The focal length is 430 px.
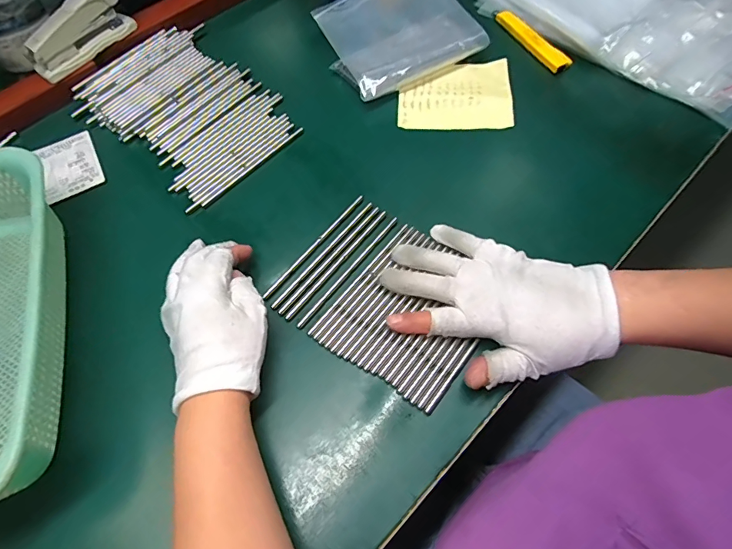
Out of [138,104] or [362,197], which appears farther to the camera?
[138,104]

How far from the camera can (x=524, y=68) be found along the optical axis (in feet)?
1.620

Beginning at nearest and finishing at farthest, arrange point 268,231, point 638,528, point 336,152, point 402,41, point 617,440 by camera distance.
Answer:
point 638,528 → point 617,440 → point 268,231 → point 336,152 → point 402,41

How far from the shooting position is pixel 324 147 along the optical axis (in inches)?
17.70

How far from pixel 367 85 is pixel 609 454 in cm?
38.8

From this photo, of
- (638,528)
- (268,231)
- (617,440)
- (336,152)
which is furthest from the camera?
(336,152)

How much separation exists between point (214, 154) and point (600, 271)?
372 mm

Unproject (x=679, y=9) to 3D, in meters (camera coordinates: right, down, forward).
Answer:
(0.315, -0.267, 0.447)

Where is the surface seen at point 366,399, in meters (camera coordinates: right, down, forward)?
(-0.001, 0.095, 0.326)

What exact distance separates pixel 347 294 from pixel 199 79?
1.055 feet

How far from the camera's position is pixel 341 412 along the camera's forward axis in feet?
1.057

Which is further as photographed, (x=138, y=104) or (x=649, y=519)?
(x=138, y=104)

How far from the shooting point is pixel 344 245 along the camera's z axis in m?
0.389

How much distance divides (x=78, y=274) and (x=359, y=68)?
1.137ft

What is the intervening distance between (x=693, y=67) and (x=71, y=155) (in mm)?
659

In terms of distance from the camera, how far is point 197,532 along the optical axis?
0.239 m

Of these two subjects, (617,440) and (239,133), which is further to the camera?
(239,133)

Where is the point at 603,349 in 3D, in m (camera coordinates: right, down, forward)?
(0.163, 0.052, 0.303)

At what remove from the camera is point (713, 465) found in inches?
8.84

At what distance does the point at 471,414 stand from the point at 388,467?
72 millimetres

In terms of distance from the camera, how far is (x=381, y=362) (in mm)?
338

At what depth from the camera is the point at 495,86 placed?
0.473 metres

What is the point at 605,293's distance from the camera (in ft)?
0.993
